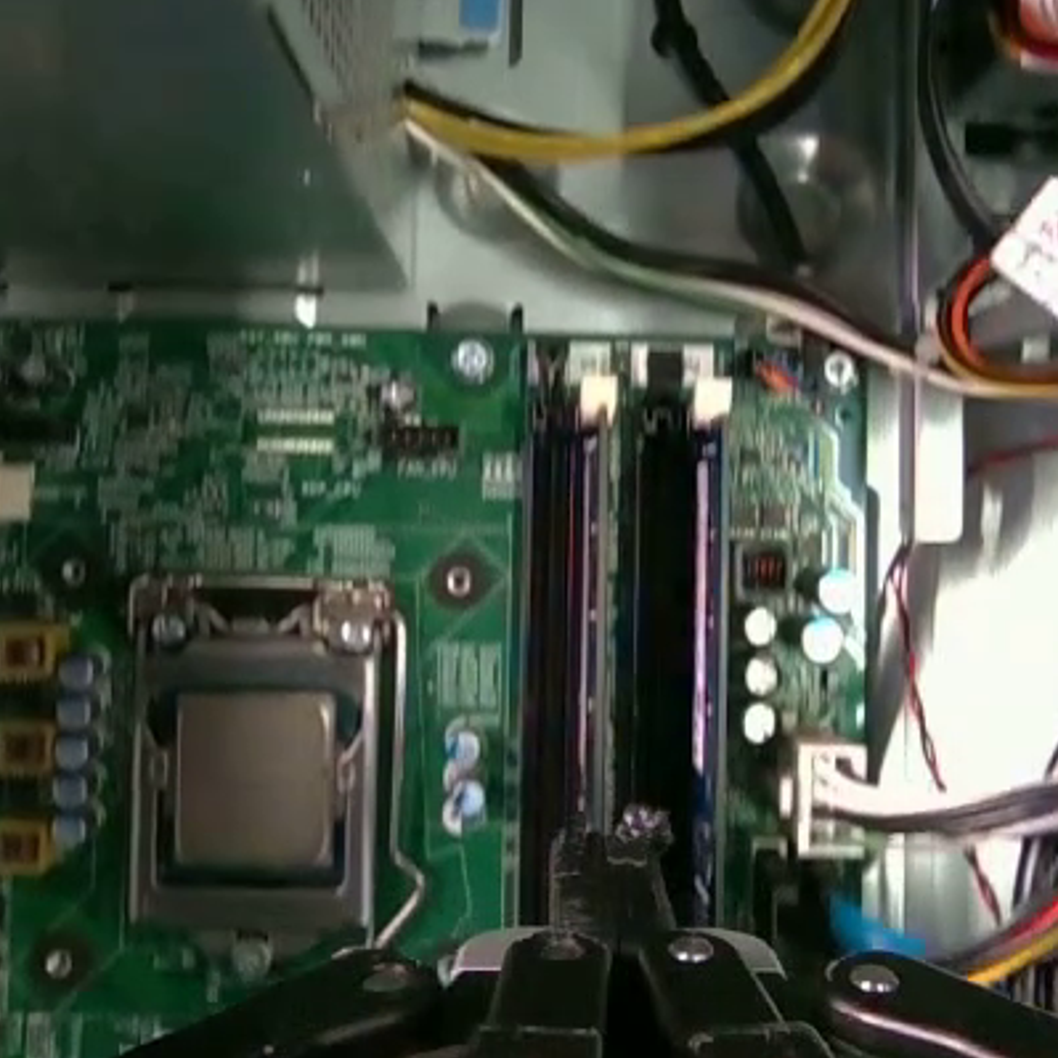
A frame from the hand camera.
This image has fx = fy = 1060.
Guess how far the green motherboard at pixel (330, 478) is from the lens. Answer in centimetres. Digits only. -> 20.6
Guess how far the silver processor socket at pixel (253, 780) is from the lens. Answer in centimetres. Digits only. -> 19.8
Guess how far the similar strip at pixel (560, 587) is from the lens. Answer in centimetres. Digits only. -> 20.3
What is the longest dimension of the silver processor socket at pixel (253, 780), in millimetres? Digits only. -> 66
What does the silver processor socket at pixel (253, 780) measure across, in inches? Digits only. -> 1.8
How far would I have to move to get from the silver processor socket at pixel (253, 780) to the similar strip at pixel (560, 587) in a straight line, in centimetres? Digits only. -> 6.9
